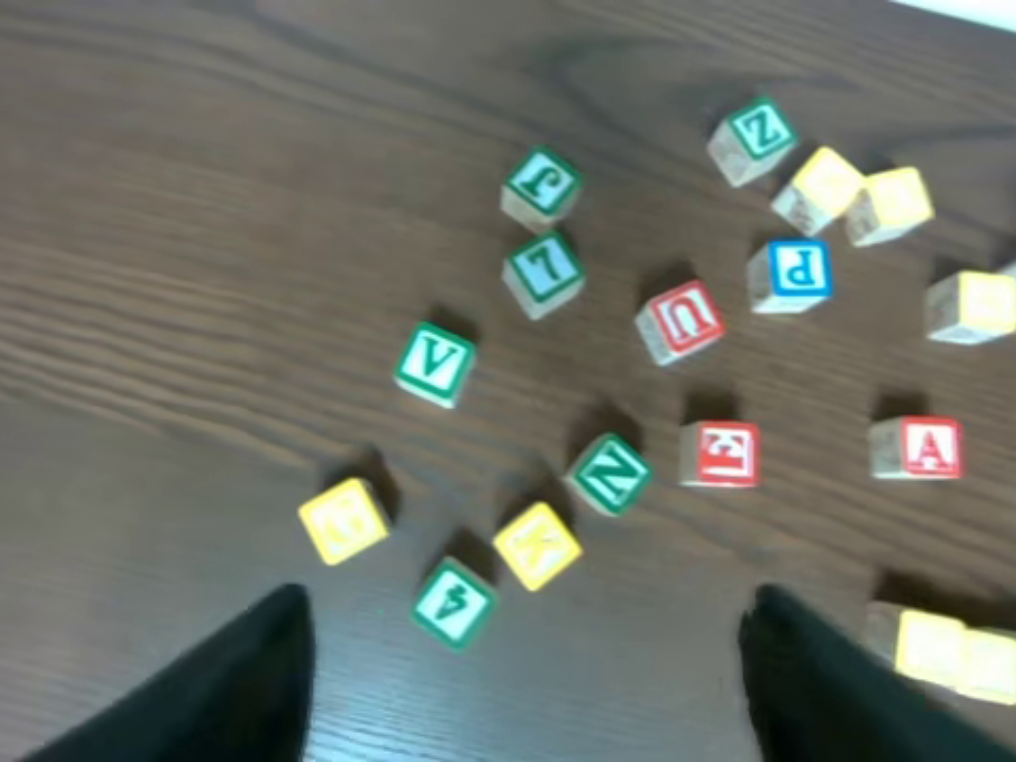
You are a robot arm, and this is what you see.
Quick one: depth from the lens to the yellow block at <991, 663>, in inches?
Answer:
12.7in.
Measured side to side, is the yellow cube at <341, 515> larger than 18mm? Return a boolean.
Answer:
True
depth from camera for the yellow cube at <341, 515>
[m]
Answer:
0.315m.
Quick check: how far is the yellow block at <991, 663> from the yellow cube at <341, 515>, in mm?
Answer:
314mm.
